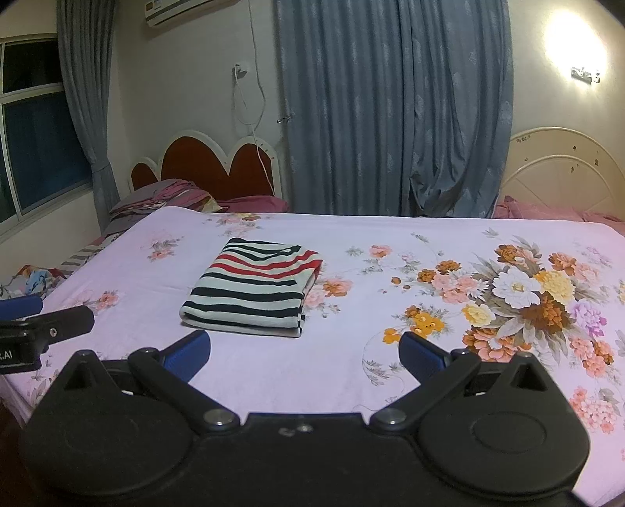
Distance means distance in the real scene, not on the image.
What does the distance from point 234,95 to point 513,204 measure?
81.62 inches

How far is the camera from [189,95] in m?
1.82

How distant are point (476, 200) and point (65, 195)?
9.564ft

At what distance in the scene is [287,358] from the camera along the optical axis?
43.0 centimetres

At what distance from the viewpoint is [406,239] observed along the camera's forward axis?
2.399ft

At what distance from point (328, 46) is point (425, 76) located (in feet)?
2.01

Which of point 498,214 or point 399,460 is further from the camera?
point 498,214

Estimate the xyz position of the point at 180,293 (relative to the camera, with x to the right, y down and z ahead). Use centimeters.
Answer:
(-27.5, 5.8, 59.1)

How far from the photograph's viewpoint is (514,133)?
140.6 cm

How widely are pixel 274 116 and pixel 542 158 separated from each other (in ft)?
6.24

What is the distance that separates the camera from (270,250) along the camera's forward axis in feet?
2.14

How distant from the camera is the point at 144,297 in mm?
582

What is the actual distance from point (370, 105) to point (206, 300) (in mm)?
1596

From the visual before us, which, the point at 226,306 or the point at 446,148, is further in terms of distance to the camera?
the point at 446,148

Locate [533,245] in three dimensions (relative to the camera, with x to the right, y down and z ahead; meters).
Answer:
(0.629, -0.059, 0.630)

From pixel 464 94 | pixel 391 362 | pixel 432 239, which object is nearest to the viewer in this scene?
pixel 391 362

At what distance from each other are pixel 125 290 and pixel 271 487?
0.72 m

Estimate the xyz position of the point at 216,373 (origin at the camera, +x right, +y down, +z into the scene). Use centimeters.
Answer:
(-13.7, 16.1, 40.7)

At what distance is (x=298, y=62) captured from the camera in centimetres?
152.9

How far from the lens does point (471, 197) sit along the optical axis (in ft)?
5.16

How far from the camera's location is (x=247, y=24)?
148.3cm

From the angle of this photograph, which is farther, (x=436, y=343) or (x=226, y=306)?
(x=226, y=306)

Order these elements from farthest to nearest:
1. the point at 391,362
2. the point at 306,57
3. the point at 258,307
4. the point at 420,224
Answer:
the point at 306,57 → the point at 420,224 → the point at 258,307 → the point at 391,362
